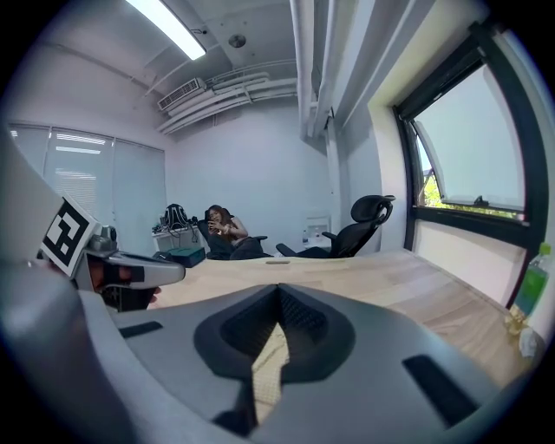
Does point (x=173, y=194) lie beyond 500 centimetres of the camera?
no

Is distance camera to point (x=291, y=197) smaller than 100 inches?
yes

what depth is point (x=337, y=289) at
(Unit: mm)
about 362 millimetres

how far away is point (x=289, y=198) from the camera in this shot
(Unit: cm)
about 194.0 centimetres

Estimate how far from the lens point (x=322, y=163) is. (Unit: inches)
about 71.5 inches

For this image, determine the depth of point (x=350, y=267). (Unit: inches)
about 18.7 inches

